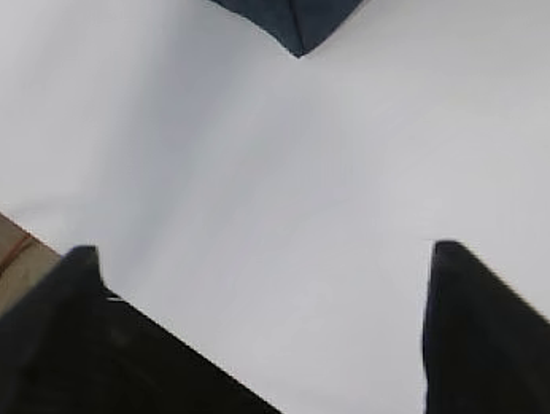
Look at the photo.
Prompt: How far away does pixel 336,335 sit from the point where this was shot, in millimetres? Roughly is fine.
Response: 384 millimetres

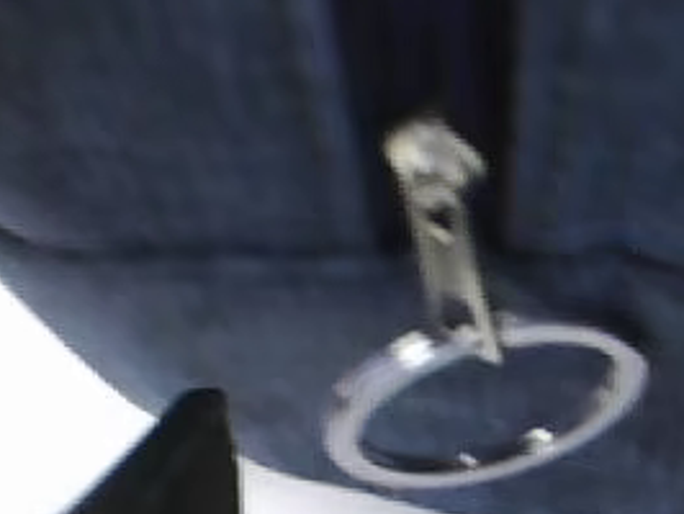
Prompt: How far away does pixel 281,127 sit from the point where this was shot, in millimetres? Roughly is fine.
Response: 92 millimetres

